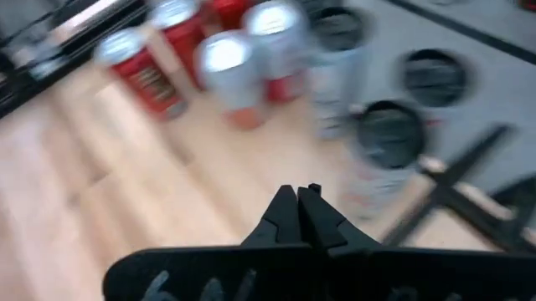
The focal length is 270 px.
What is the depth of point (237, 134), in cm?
38.3
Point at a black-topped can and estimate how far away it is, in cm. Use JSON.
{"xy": [388, 143], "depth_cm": 17.3}
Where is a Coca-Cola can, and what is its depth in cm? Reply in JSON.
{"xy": [177, 17], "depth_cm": 32.3}
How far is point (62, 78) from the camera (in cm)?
57.0
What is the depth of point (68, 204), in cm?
43.2
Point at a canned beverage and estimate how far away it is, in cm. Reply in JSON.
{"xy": [123, 54], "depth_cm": 30.5}
